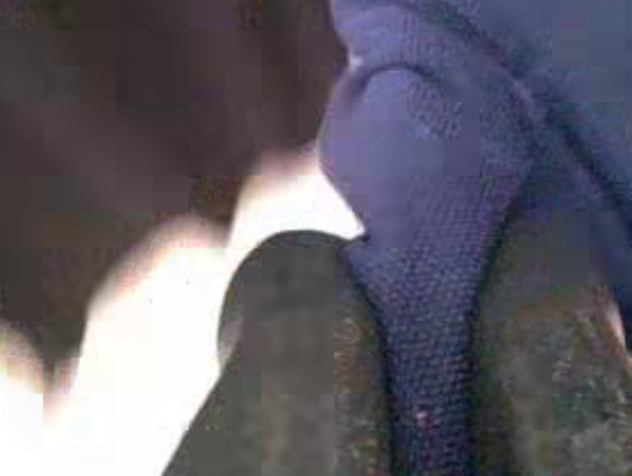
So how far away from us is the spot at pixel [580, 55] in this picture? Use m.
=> 0.101 m
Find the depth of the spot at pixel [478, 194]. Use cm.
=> 8.2 cm
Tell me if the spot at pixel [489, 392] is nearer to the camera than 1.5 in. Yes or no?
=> No
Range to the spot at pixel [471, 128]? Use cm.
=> 8.7 cm
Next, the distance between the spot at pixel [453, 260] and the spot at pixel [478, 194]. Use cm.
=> 0.8 cm
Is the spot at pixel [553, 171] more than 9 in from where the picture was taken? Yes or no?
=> No
